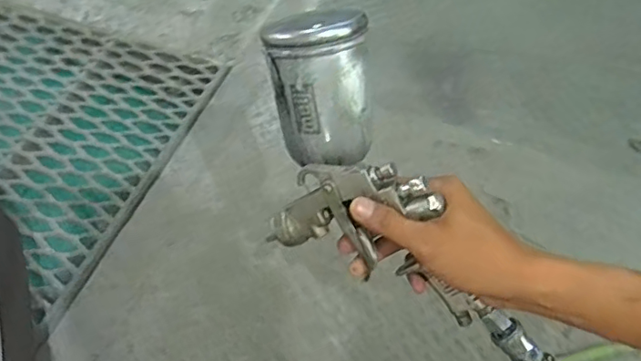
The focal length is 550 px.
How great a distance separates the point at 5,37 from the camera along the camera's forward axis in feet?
3.462

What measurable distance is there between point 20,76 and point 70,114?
151 millimetres

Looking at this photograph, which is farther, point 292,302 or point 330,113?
point 292,302

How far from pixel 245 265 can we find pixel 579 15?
84.8 centimetres

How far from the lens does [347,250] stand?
432mm

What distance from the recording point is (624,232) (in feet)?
2.771

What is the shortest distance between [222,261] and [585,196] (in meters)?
0.568

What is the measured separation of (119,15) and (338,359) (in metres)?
0.809

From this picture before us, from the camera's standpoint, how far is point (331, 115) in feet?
1.357

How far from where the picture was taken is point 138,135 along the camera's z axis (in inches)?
36.53

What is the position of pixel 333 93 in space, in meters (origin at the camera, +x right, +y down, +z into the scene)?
(0.010, -0.065, 0.407)

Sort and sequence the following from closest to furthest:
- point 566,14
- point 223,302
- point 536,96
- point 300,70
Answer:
point 300,70 < point 223,302 < point 536,96 < point 566,14

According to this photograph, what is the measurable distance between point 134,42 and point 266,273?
56.5cm

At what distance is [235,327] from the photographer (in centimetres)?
74.2

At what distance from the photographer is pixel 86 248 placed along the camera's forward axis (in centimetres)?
79.9

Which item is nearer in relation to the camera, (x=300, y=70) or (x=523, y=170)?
(x=300, y=70)

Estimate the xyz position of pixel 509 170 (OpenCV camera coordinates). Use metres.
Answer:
(0.298, -0.015, 0.877)

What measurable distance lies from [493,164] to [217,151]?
1.479 ft

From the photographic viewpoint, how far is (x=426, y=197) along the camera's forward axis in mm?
384

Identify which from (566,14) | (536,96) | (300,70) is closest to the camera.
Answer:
(300,70)

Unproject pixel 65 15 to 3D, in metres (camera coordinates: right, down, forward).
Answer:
(-0.519, -0.334, 1.092)

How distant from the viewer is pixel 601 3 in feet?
3.550

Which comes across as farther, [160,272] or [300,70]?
[160,272]
